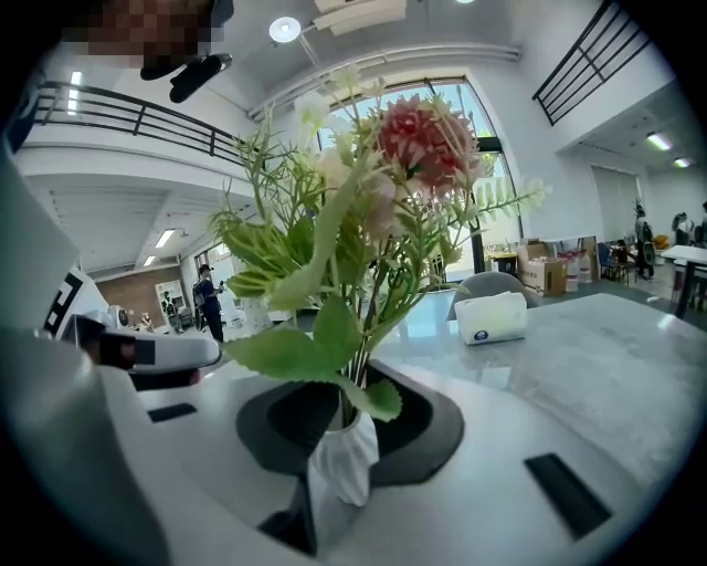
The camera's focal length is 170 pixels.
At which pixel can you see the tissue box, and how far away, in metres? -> (x=492, y=317), 0.28 m
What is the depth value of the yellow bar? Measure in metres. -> I can't tell, because I don't see any yellow bar.
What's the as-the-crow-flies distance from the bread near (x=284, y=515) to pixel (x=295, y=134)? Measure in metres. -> I can't find the bread in this picture.
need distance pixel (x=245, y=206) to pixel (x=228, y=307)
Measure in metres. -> ~3.02 m.
